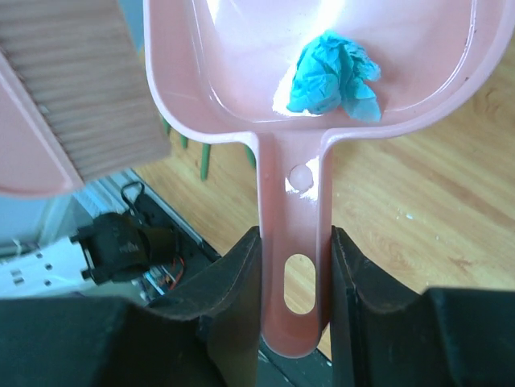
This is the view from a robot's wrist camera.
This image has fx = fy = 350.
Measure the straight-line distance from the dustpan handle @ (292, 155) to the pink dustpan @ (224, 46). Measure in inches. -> approx. 2.5 inches
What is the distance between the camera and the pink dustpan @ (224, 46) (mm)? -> approx. 148 millimetres
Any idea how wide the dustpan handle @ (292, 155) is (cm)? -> approx. 2.3 centimetres
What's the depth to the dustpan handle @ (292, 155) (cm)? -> approx. 12.1 centimetres
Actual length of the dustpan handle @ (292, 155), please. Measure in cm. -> approx. 7.9 centimetres
